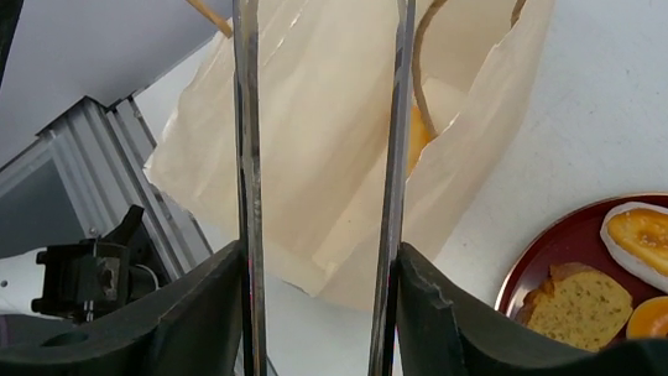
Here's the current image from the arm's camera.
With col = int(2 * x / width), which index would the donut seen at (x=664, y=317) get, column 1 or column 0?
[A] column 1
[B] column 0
A
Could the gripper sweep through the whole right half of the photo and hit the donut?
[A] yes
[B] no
A
